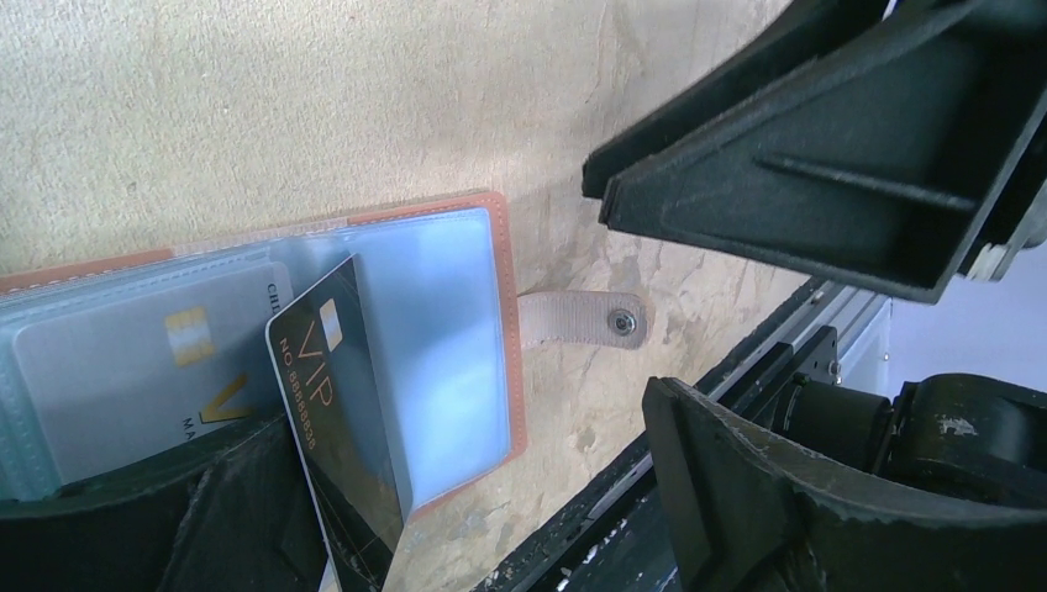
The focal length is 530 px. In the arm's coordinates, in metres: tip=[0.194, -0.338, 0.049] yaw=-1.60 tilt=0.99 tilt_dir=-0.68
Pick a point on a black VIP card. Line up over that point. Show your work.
Black VIP card: pixel (314, 333)
Going straight down, the gripper lands at: (435, 365)
Offset right in the image ~ -0.048 m
Offset up in the image ~ 0.020 m
Image right, in the arm's axes = (cos(yaw), sin(yaw)) = (cos(-1.60), sin(-1.60)) = (-0.029, -1.000)
Image up, in the arm's axes = (-sin(yaw), cos(yaw)) = (1.000, -0.029)
Move = offset right * image right + offset up * image up = -0.048 * (-0.029, -1.000) + 0.020 * (1.000, -0.029) = (0.021, 0.047) m
Goal = tip + move = (0.194, -0.338) + (0.021, 0.047) = (0.215, -0.291) m
Length of the move = sqrt(0.021**2 + 0.047**2) = 0.051 m
Lined up before moving (within 0.02 m)? 0.051 >= 0.02, so no
